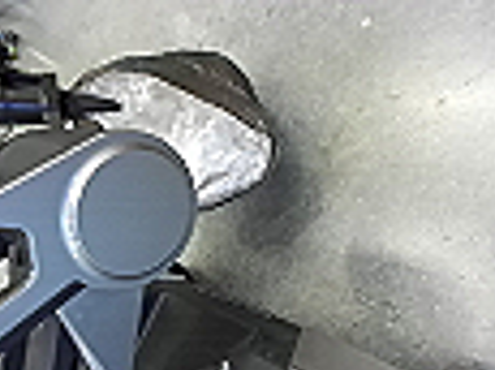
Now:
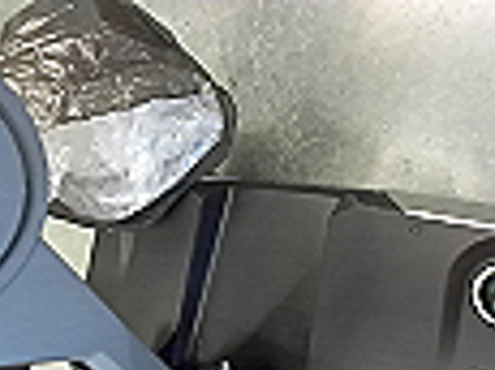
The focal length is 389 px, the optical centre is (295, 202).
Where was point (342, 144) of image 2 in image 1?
[299, 258]
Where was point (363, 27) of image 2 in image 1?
[336, 149]
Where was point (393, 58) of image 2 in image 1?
[358, 183]
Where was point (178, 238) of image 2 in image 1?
hidden
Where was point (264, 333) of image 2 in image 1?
out of view
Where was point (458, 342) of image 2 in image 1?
out of view
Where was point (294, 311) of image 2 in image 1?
out of view
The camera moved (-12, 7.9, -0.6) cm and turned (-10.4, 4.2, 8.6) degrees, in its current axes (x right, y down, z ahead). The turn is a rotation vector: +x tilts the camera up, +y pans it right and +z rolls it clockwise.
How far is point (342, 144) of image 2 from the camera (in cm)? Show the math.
In image 1: (299, 258)
Lens distortion: small
Without the rotation = (299, 258) rotated by (10.4, -4.2, -8.6) degrees = (274, 188)
Parallax in x = 274 - 342 = -68 px
Pixels from centre = 274 - 295 = -21 px
Depth = (focal length * move right - pixels from centre * move ahead) / parallax = (389 * (-12) - (-21) * (-0.6)) / (-68) = (-4668 - 12.6) / (-68) = -4680.6 / (-68) = 68.8 cm
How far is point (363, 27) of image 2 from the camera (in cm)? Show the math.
In image 1: (336, 149)
Lens distortion: small
Without the rotation = (336, 149) rotated by (10.4, -4.2, -8.6) degrees = (294, 71)
Parallax in x = 294 - 363 = -69 px
Pixels from centre = 294 - 295 = -1 px
Depth = (focal length * move right - pixels from centre * move ahead) / parallax = (389 * (-12) - (-1) * (-0.6)) / (-69) = (-4668 - 0.6) / (-69) = -4668.6 / (-69) = 67.7 cm
